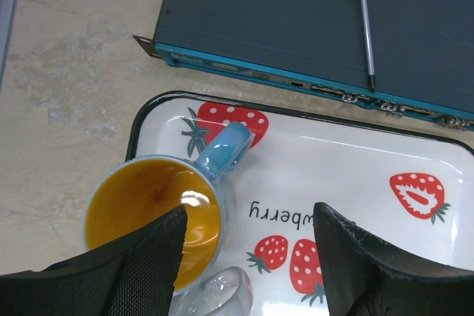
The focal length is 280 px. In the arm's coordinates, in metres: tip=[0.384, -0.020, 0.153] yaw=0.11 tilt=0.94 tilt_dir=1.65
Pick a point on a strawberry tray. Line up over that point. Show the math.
Strawberry tray: pixel (401, 179)
Where the gripper would land: (253, 200)
Error right in the picture ≈ 0.151 m
Error up in the picture ≈ 0.022 m
Picture right, in the arm's axes = (cos(yaw), sin(yaw)) = (cos(0.11), sin(0.11)) = (0.994, 0.110)
Picture up, in the arm's axes = (-sin(yaw), cos(yaw)) = (-0.110, 0.994)
Move = error right × picture right + error up × picture up = 0.151 × (0.994, 0.110) + 0.022 × (-0.110, 0.994) = (0.148, 0.038) m
Target = tip + move = (0.384, -0.020) + (0.148, 0.038) = (0.532, 0.018) m
Length of the move = √(0.148² + 0.038²) = 0.153 m
Lined up before the move (within 0.02 m)? 0.153 ≥ 0.02, so no
